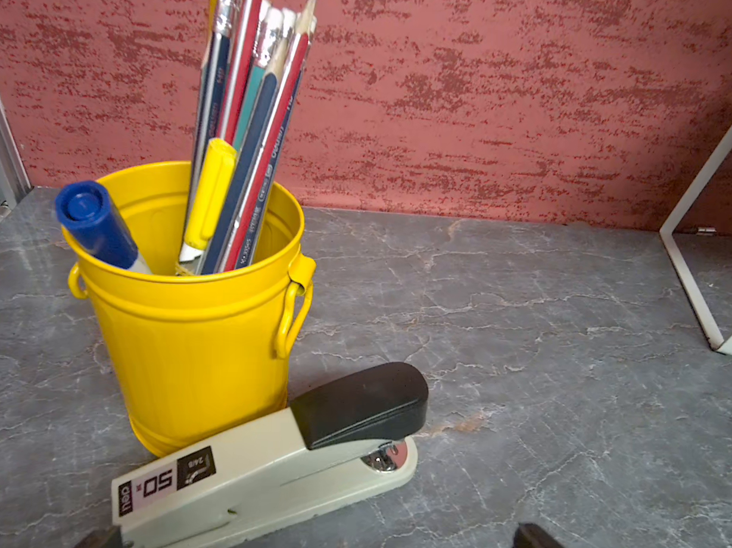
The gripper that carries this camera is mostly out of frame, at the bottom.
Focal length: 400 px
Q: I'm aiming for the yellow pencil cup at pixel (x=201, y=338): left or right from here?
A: left
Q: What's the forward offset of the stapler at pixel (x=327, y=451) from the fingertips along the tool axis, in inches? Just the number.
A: 2.7
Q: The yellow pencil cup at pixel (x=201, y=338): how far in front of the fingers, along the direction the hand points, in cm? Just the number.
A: 7.3
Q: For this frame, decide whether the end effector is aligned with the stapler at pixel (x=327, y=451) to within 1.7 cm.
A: no
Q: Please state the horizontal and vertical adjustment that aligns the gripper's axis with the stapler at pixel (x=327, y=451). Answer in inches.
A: right by 0.2; down by 1.5
